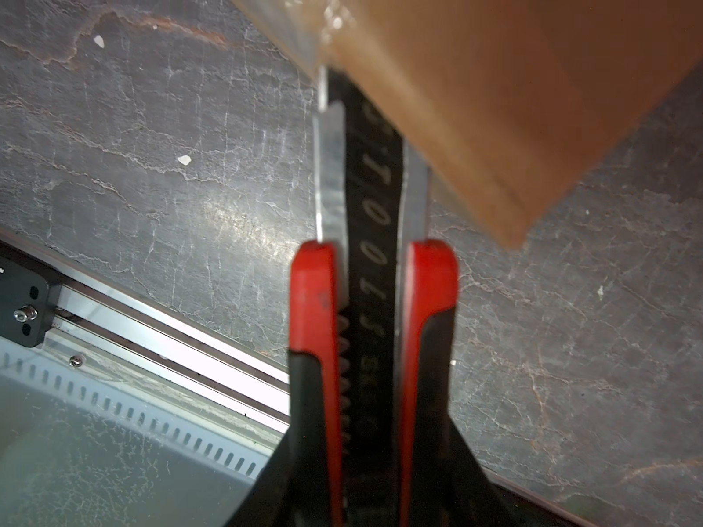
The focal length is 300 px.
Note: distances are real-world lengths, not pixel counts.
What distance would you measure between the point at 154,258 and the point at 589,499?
17.80 inches

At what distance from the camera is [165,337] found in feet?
0.858

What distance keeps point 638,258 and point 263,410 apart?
1.080 ft

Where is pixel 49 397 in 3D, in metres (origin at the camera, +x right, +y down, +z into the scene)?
(-0.273, 0.113, 0.287)

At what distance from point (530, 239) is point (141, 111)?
0.938ft

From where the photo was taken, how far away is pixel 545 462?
0.278 meters

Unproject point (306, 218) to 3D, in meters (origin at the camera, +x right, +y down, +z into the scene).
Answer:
(-0.032, -0.032, 0.221)

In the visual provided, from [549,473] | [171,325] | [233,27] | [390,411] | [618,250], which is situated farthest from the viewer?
[549,473]

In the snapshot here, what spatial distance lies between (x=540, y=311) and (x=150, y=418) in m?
0.354

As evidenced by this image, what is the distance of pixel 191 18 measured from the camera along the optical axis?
186 millimetres

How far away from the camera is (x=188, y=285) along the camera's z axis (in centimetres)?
24.4

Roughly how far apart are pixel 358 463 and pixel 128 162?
0.244 m

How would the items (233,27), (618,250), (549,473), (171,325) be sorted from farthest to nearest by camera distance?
1. (549,473)
2. (171,325)
3. (618,250)
4. (233,27)

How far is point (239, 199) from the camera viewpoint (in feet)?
0.721

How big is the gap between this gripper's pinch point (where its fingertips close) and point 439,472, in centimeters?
3.9

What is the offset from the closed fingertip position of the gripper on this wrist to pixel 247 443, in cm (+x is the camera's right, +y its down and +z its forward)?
(-10.1, 11.1, 19.5)

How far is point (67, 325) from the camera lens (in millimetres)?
264

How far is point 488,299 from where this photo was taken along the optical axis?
23.1 centimetres

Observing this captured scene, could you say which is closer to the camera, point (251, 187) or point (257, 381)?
point (251, 187)

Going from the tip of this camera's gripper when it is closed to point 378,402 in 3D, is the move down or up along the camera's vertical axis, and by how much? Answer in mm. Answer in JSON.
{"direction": "up", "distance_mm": 20}

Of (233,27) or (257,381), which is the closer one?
(233,27)

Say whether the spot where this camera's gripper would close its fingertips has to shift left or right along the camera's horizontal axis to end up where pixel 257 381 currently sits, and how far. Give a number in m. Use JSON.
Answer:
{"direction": "left", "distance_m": 0.086}

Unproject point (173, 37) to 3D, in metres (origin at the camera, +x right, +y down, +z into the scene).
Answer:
(-0.112, -0.134, 0.190)

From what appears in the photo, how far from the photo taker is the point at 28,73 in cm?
20.4

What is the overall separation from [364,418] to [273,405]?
0.240 meters

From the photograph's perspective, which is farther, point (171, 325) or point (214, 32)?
point (171, 325)

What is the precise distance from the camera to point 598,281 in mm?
220
